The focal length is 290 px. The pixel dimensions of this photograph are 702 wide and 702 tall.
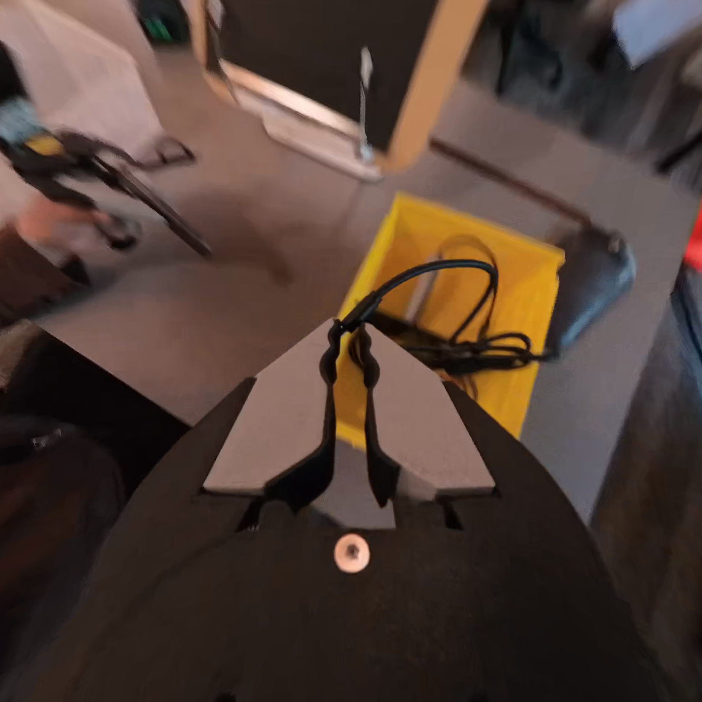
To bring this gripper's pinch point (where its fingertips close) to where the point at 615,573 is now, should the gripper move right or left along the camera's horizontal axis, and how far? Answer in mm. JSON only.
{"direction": "right", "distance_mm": 943}

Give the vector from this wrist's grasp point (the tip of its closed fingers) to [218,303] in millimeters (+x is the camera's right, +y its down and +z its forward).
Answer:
(-188, -53, 268)

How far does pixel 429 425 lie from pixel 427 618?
0.042 m

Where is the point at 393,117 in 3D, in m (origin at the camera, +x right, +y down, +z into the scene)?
(0.053, -0.288, 0.364)

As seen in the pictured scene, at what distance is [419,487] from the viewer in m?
0.065

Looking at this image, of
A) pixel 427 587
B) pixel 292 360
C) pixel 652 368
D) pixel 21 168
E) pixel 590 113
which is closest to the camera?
pixel 427 587

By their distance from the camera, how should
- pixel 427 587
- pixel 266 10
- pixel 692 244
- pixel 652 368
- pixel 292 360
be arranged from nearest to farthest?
pixel 427 587 < pixel 292 360 < pixel 266 10 < pixel 652 368 < pixel 692 244

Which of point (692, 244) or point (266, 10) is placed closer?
point (266, 10)

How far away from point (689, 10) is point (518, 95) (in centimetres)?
72.2

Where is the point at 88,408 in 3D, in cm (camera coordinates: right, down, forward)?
(-45.6, 9.9, 51.1)

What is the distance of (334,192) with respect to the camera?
0.476 m

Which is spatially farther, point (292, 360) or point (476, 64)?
point (476, 64)

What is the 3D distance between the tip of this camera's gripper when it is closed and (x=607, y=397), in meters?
0.448

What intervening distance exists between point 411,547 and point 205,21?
59.2 centimetres

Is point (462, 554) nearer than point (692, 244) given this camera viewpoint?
Yes

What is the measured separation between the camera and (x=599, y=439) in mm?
396

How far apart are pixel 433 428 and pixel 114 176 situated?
0.414 metres

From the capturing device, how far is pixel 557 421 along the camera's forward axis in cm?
40.0

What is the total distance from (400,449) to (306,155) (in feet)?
1.819

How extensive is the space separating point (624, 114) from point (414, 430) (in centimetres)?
243.7

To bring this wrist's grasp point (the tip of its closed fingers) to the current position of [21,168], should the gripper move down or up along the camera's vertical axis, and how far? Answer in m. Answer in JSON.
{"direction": "up", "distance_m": 0.164}

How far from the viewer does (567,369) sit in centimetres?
41.8

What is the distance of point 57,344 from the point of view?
0.541 m

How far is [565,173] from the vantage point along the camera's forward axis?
1.658 ft

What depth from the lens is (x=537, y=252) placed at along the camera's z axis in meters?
0.350

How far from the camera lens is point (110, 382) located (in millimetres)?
528

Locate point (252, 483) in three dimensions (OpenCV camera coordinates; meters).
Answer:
(-0.022, 0.029, 0.064)
